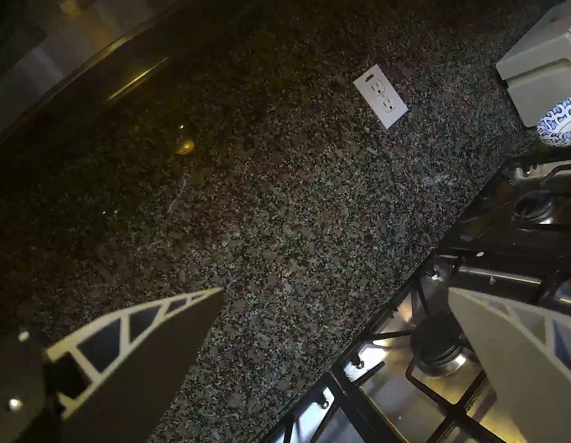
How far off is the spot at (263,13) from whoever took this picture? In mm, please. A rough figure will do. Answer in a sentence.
It's roughly 540 mm from the lens.
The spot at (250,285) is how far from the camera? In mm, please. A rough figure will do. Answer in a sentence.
I'd estimate 560 mm.
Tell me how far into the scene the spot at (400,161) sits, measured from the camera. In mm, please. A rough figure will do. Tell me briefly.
About 623 mm from the camera.
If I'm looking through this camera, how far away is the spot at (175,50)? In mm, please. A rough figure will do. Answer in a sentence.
The spot at (175,50) sits about 497 mm away.
